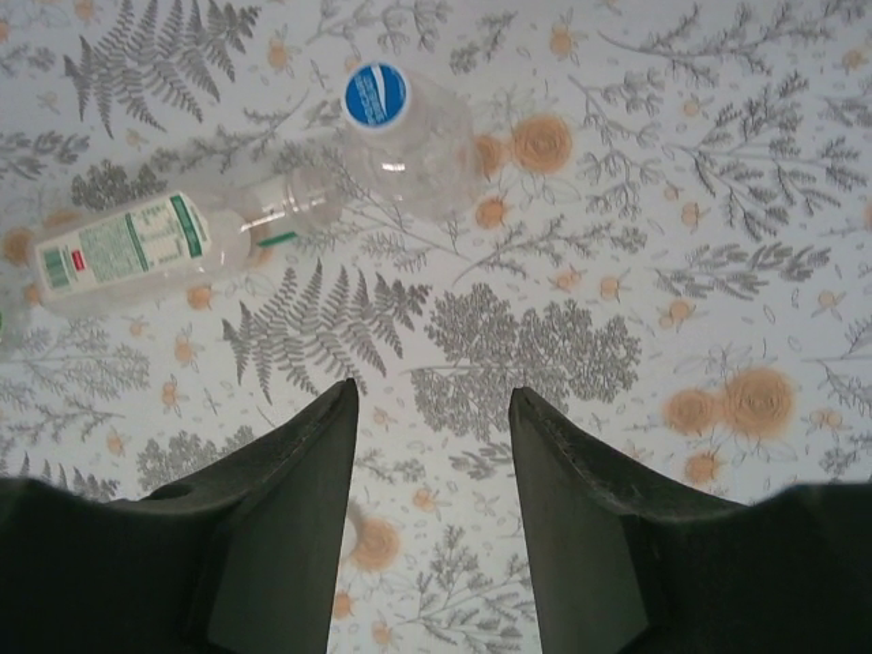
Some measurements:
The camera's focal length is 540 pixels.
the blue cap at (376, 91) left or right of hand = Left
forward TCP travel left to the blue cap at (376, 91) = 0.120 m
